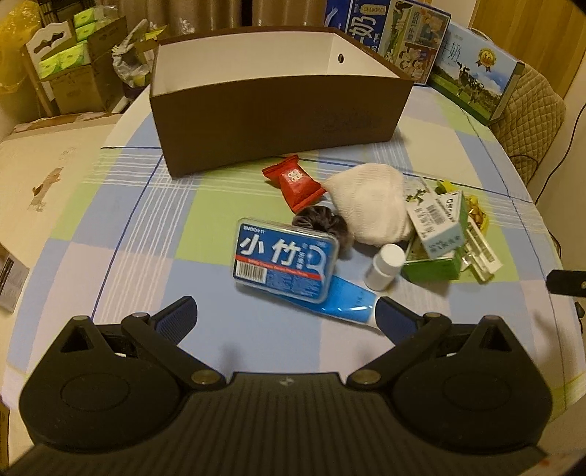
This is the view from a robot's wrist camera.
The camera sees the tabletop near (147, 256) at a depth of 258 millimetres.
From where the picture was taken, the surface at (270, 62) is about 462 millimetres away.
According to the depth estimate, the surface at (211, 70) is 436 millimetres from the camera.
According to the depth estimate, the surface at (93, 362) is 54 millimetres from the camera.
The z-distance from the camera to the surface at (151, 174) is 327 millimetres.
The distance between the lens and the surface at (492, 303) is 255 millimetres.
